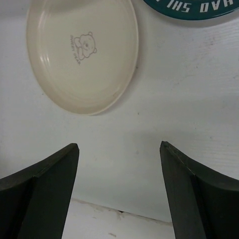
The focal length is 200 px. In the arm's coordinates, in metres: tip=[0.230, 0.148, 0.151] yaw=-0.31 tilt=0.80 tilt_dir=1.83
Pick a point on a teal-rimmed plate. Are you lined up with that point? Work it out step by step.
Teal-rimmed plate: pixel (199, 7)
Going straight down, the gripper lands at: (169, 115)
Error right in the image ≈ 0.033 m
Error up in the image ≈ 0.120 m
Image right, in the arm's axes = (cos(yaw), sin(yaw)) = (cos(-0.31), sin(-0.31)) = (0.952, -0.305)
Image up, in the arm's axes = (-sin(yaw), cos(yaw)) = (0.305, 0.952)
Move = error right × image right + error up × image up = 0.033 × (0.952, -0.305) + 0.120 × (0.305, 0.952) = (0.068, 0.104) m
Target = tip + move = (0.230, 0.148) + (0.068, 0.104) = (0.298, 0.252) m
Distance to move = √(0.068² + 0.104²) = 0.124 m
Lined up (within 0.02 m)? 0.124 ≥ 0.02, so no
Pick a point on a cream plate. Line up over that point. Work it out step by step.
Cream plate: pixel (82, 49)
Going straight down, the gripper lands at: (169, 115)
Error right in the image ≈ -0.131 m
Error up in the image ≈ 0.090 m
Image right, in the arm's axes = (cos(yaw), sin(yaw)) = (cos(-0.31), sin(-0.31)) = (0.952, -0.305)
Image up, in the arm's axes = (-sin(yaw), cos(yaw)) = (0.305, 0.952)
Move = error right × image right + error up × image up = -0.131 × (0.952, -0.305) + 0.090 × (0.305, 0.952) = (-0.097, 0.126) m
Target = tip + move = (0.230, 0.148) + (-0.097, 0.126) = (0.133, 0.274) m
Distance to move = √((-0.097)² + 0.126²) = 0.159 m
Lined up before moving (within 0.02 m)? 0.159 ≥ 0.02, so no
